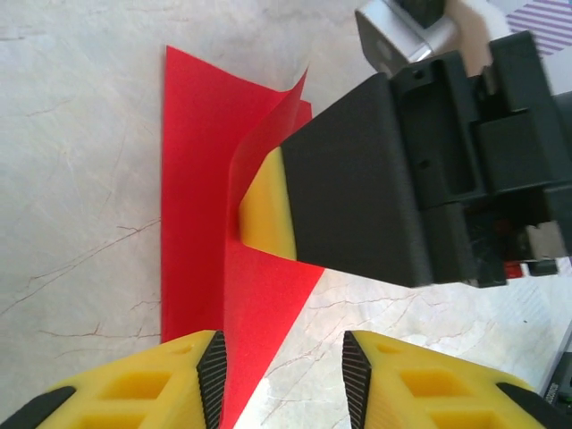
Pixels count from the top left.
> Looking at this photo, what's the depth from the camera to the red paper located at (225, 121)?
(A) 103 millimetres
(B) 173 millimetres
B
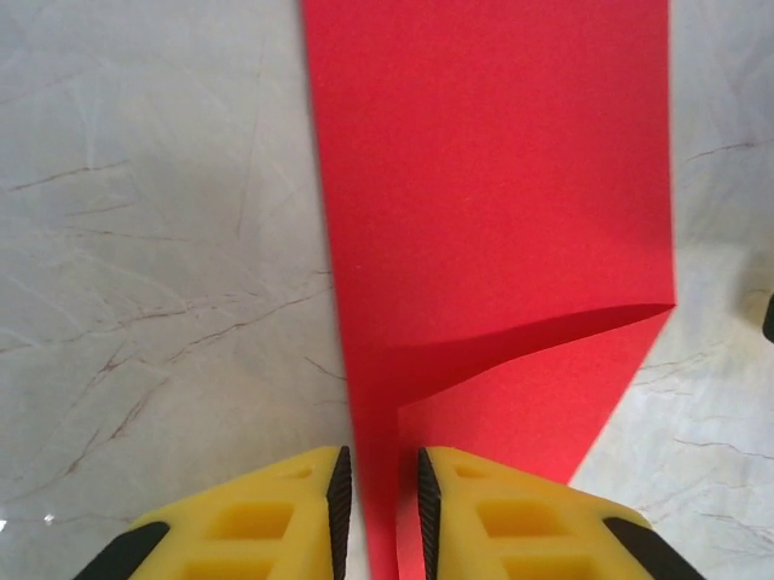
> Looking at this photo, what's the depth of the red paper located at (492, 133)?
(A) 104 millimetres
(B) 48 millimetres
A
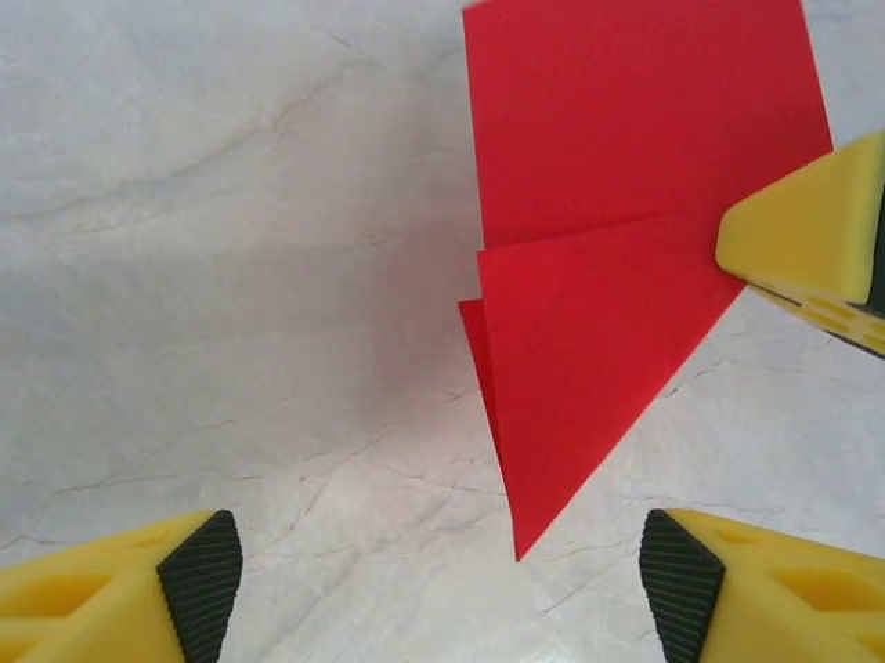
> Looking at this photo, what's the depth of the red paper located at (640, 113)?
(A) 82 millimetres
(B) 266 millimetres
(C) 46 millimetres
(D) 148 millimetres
D
